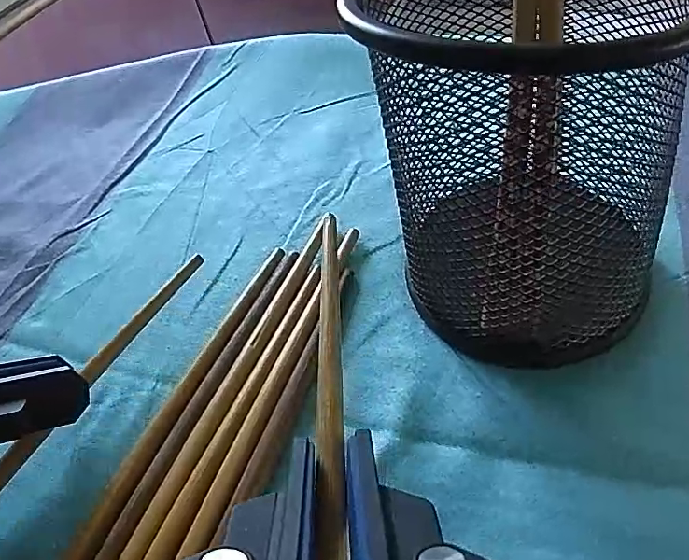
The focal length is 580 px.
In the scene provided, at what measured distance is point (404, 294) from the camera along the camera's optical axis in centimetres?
17.9

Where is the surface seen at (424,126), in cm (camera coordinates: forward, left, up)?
(11.9, -1.7, 3.3)

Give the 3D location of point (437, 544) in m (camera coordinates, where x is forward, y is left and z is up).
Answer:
(0.080, -0.014, -0.040)

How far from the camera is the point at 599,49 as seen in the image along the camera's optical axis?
0.086 meters

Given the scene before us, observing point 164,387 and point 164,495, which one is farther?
point 164,387

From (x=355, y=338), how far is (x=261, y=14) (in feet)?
4.135

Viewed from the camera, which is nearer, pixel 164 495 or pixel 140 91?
pixel 164 495

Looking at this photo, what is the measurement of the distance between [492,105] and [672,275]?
4.05 inches

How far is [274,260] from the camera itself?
195 mm

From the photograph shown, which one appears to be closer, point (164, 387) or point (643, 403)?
point (643, 403)

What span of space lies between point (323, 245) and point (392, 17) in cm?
7.8

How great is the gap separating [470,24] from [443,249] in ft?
0.212

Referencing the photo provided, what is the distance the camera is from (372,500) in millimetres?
92

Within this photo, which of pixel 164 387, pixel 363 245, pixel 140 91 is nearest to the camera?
pixel 164 387

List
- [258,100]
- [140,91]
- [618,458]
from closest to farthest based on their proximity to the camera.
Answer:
1. [618,458]
2. [258,100]
3. [140,91]

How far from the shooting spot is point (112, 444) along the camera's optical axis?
0.160m

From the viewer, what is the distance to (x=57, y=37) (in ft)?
2.329

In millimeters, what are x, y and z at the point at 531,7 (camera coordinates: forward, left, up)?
(136, -50, 74)

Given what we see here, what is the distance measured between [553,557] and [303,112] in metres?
0.220

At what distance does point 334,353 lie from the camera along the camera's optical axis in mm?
149

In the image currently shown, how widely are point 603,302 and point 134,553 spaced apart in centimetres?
13.7

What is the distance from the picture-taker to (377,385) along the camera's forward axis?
0.159 meters

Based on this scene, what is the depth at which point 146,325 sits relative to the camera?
0.191 meters
